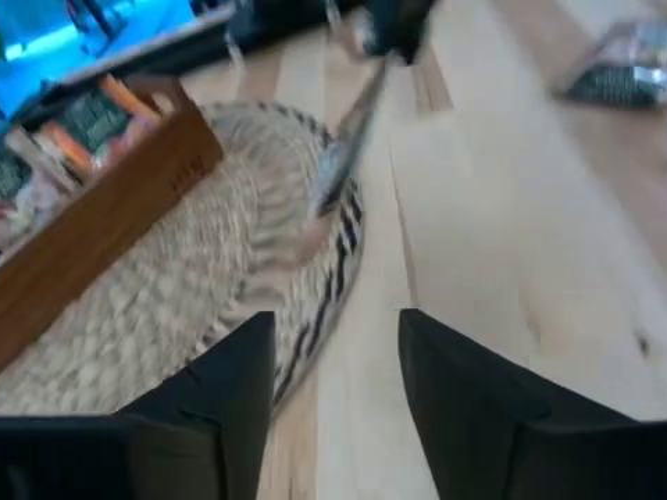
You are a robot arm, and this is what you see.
Between the surface at x=125, y=197 and the surface at x=211, y=400, the one that comes first in depth is the surface at x=211, y=400.
Of the surface at x=531, y=296 and the surface at x=617, y=129, the more remote from the camera is the surface at x=617, y=129.
Seen from the camera, of the surface at x=442, y=95 and the surface at x=56, y=389 the further one is the surface at x=442, y=95.
